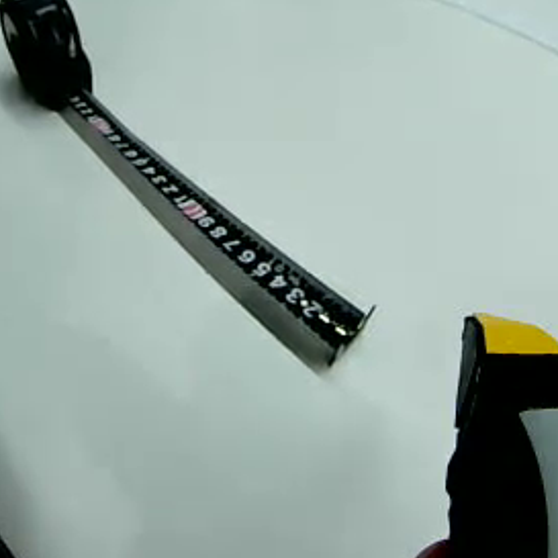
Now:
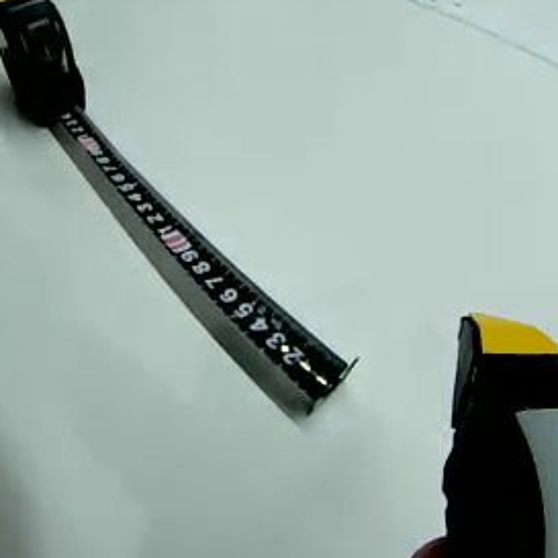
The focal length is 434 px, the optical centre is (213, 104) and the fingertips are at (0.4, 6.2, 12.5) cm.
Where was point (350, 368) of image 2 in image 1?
[367, 318]
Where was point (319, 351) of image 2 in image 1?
[337, 303]
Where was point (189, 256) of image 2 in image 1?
[205, 222]
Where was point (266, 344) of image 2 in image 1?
[286, 299]
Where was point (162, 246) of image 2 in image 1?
[179, 214]
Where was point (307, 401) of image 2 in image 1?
[328, 351]
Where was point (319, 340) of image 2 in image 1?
[337, 293]
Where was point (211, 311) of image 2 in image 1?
[230, 272]
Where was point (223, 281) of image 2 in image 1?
[240, 243]
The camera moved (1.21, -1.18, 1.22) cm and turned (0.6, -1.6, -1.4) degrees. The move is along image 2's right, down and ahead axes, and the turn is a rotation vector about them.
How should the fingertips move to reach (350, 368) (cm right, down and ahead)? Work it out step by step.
Same point in image 1: (367, 318)
Lens distortion: too large to triangulate
Estimated depth: about 14.4 cm
Right of the camera: about 5.5 cm
Down from the camera: about 10.6 cm
Offset = (right, down, depth) - fingertips = (5.5, 10.6, 14.4) - (0.4, 6.2, 12.5) = (5.1, 4.4, 1.9) cm
Would the fingertips close on that exact spot? no
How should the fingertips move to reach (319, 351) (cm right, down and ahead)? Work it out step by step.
Same point in image 1: (337, 303)
Lens distortion: too large to triangulate
Estimated depth: about 15.0 cm
Right of the camera: about 4.2 cm
Down from the camera: about 9.9 cm
Offset = (right, down, depth) - fingertips = (4.2, 9.9, 15.0) - (0.4, 6.2, 12.5) = (3.8, 3.7, 2.5) cm
Would the fingertips close on that exact spot? no
